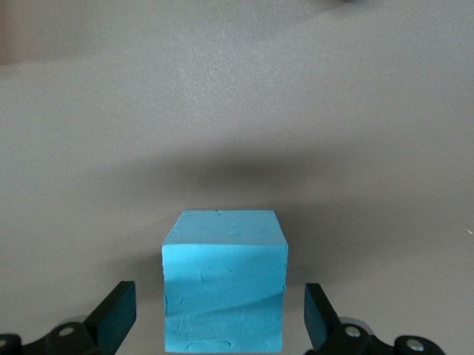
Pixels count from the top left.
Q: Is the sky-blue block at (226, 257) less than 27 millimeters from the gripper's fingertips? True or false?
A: false
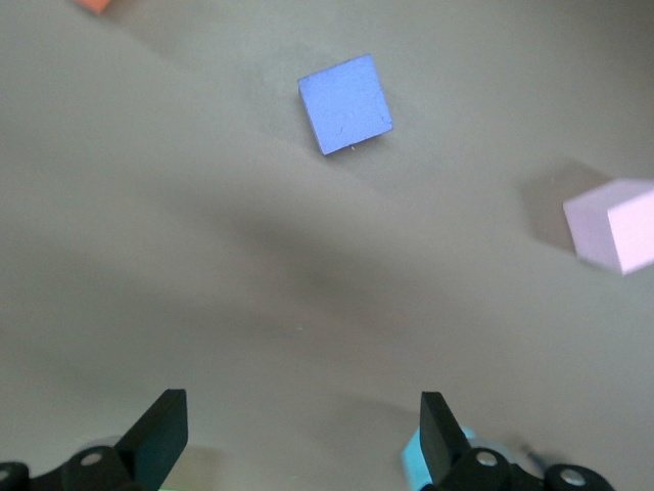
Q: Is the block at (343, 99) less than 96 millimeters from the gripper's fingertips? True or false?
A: false
